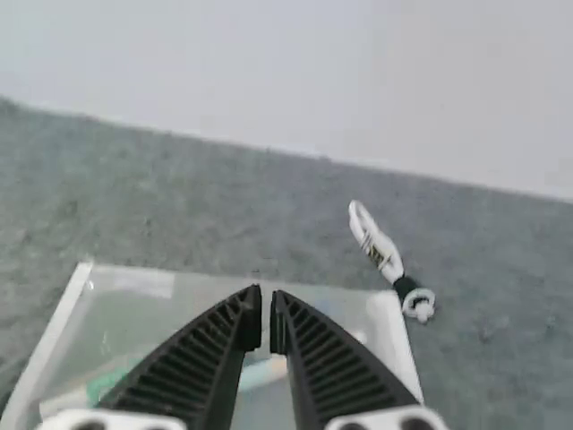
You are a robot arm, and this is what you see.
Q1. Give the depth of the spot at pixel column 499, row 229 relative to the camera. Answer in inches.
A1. 17.2 in

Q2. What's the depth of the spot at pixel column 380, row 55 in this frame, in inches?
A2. 17.3 in

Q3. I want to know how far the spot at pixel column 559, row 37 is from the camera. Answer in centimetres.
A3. 39.5 cm

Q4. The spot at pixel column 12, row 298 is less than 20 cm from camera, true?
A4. nope

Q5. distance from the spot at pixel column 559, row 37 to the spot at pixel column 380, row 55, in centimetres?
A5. 17.3 cm

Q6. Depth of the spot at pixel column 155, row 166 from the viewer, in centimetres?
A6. 46.1 cm

